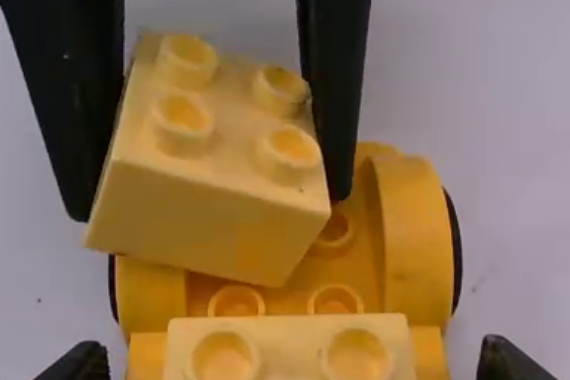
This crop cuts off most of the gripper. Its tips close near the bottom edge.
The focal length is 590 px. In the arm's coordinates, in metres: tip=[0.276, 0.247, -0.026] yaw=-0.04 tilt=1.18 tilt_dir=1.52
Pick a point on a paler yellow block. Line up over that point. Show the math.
Paler yellow block: pixel (214, 189)
Going straight down, the gripper lands at: (291, 373)
Offset right in the picture ≈ -0.011 m
Offset up in the picture ≈ 0.013 m
Picture right, in the arm's axes = (cos(yaw), sin(yaw)) = (cos(-0.04), sin(-0.04)) = (0.999, -0.040)
Picture up, in the arm's axes = (-sin(yaw), cos(yaw)) = (0.040, 0.999)
Move = offset right × picture right + offset up × picture up = -0.011 × (0.999, -0.040) + 0.013 × (0.040, 0.999) = (-0.010, 0.013) m
Target = tip + move = (0.276, 0.247) + (-0.010, 0.013) = (0.266, 0.260) m
Distance to move = √((-0.010)² + 0.013²) = 0.016 m
Lined up to begin with (within 0.02 m)? 0.016 < 0.02, so yes
